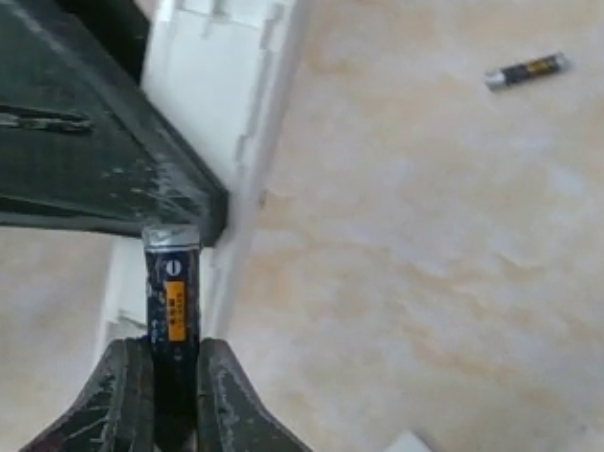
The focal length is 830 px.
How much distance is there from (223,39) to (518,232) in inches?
11.78

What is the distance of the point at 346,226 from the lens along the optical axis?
0.477 m

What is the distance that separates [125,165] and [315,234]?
1.015 ft

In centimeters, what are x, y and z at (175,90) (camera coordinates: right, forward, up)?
(-2.8, 17.7, 2.9)

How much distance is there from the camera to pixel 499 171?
0.465 m

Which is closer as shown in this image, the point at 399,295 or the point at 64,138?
the point at 64,138

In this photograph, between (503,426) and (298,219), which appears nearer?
(503,426)

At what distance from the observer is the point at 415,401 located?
410mm

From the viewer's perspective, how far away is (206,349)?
0.135 m

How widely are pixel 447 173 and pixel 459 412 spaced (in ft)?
0.454

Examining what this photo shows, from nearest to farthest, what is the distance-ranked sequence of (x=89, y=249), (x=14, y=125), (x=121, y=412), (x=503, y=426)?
(x=121, y=412)
(x=14, y=125)
(x=503, y=426)
(x=89, y=249)

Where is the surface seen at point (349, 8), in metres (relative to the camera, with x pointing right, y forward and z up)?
(0.030, 0.570, 0.146)

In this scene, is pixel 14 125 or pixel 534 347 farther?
pixel 534 347

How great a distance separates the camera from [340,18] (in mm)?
568

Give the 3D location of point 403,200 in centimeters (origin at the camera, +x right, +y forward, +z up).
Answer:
(5.5, 47.4, 1.4)

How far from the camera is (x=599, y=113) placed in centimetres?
46.3

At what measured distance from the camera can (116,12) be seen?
0.659ft

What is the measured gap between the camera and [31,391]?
1.598ft

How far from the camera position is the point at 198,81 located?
17.6 cm

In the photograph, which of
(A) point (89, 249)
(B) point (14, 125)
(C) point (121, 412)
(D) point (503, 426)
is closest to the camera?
(C) point (121, 412)

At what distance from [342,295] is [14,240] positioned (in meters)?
0.248

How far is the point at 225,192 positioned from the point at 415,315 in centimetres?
27.0
